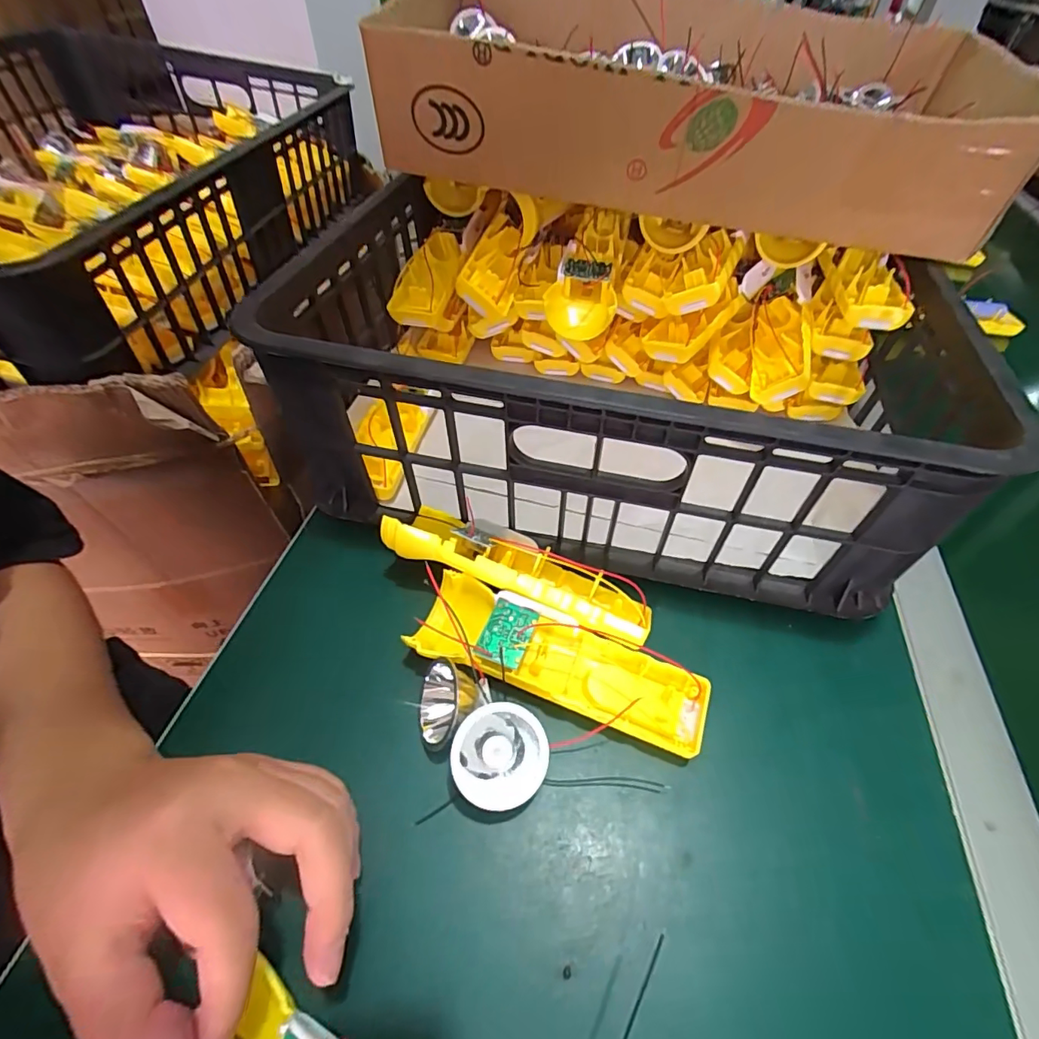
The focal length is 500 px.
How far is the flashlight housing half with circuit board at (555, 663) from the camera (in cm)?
27.5
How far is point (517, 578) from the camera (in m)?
0.28
